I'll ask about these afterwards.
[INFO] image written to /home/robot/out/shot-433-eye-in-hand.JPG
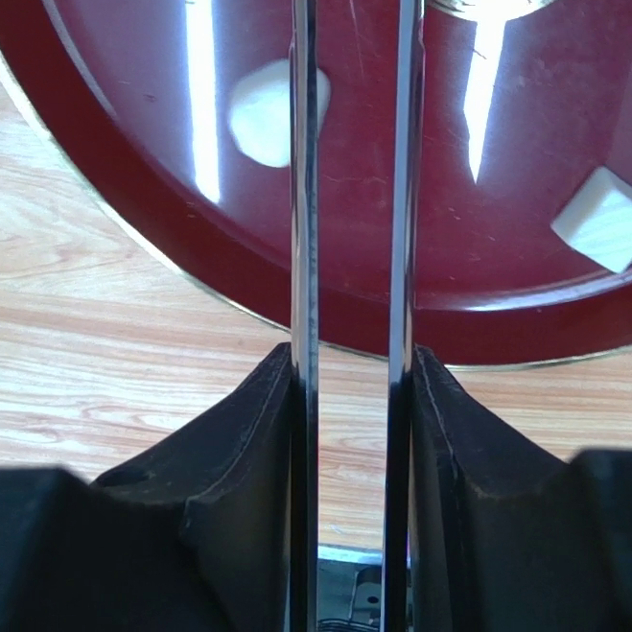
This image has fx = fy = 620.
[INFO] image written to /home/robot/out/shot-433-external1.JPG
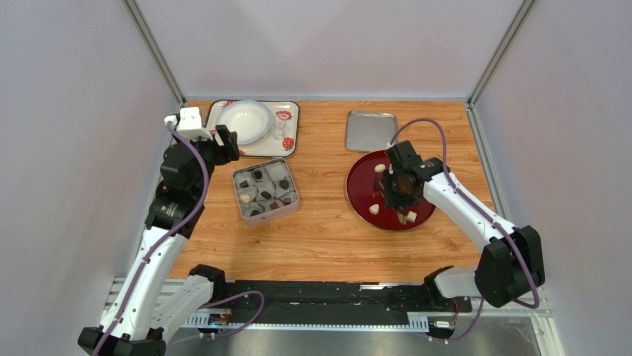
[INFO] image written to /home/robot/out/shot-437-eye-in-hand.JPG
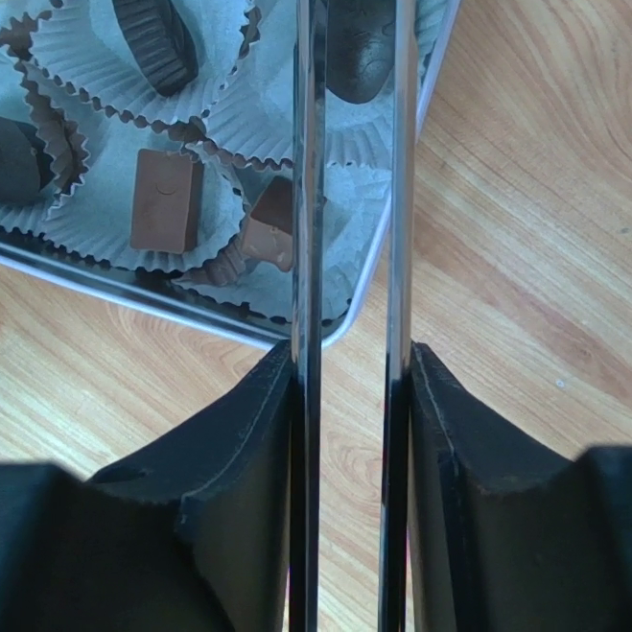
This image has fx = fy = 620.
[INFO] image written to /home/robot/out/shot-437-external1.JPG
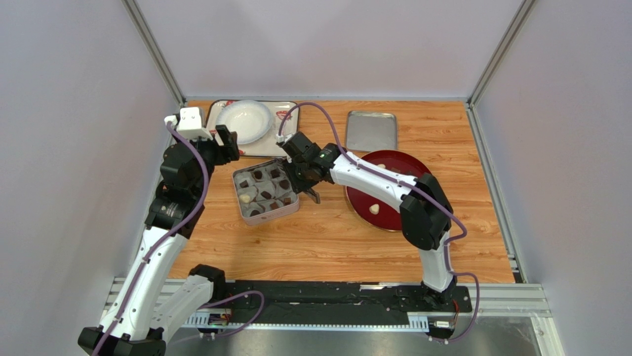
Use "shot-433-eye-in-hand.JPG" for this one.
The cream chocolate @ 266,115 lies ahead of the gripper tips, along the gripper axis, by 8.0 centimeters.
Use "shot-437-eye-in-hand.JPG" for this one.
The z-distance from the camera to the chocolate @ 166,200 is 22.0 centimeters.
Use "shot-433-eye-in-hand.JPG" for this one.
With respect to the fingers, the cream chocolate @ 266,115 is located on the left.
